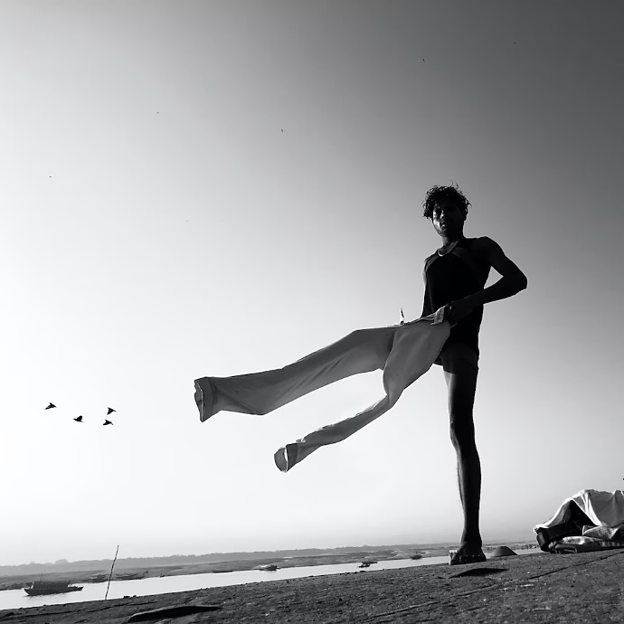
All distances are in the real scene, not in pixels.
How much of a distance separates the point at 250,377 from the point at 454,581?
61.8 inches

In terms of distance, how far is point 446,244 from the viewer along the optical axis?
155 inches

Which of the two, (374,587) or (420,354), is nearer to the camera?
(374,587)

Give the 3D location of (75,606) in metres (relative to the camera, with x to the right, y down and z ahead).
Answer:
(-1.13, 1.41, 2.24)

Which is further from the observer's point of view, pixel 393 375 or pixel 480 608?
pixel 393 375

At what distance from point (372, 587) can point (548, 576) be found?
72 cm

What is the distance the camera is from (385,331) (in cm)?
341

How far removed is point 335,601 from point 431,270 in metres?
2.64

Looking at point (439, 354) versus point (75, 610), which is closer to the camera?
point (75, 610)

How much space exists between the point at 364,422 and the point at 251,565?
144 feet

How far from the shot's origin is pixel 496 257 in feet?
11.4

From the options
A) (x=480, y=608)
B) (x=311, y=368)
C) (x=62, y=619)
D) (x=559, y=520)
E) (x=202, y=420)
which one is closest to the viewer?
(x=480, y=608)

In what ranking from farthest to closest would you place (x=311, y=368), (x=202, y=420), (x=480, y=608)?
1. (x=311, y=368)
2. (x=202, y=420)
3. (x=480, y=608)

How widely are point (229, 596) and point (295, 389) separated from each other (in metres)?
1.35

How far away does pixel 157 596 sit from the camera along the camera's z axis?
7.37ft

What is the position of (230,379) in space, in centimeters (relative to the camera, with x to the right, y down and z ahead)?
(-50, 41, 288)

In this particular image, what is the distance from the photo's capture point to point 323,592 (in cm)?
193

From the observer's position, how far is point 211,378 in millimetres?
2805

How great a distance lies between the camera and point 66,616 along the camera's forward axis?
1934mm

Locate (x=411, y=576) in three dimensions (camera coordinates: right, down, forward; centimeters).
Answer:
(50, 132, 233)

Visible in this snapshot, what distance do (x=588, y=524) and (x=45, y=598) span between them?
982 inches

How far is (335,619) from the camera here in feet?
4.64

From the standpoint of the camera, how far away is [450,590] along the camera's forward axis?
174 cm
